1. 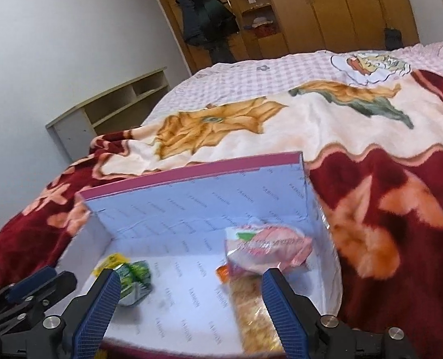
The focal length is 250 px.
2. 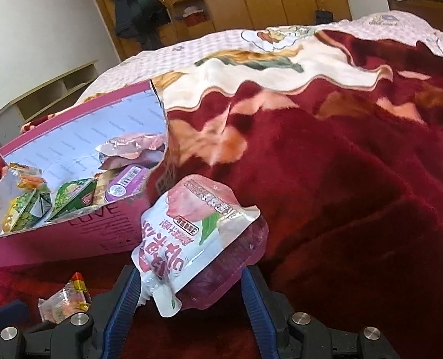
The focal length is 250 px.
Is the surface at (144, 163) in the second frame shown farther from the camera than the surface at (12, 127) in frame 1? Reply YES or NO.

NO

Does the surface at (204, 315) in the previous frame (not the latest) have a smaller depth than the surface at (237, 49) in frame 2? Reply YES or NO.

YES

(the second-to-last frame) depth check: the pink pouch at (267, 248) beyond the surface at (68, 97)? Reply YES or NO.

NO

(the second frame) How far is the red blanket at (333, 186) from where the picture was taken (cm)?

Approx. 12.8 centimetres

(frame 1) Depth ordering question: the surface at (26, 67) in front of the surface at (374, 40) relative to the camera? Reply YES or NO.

YES

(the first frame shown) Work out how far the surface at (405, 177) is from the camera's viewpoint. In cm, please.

Approx. 20.9 centimetres

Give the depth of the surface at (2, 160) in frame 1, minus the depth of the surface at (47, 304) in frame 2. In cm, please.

93.4 centimetres

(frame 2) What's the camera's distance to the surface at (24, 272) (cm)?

Approx. 17.3 centimetres

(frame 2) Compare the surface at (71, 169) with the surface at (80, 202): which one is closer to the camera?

The surface at (80, 202)

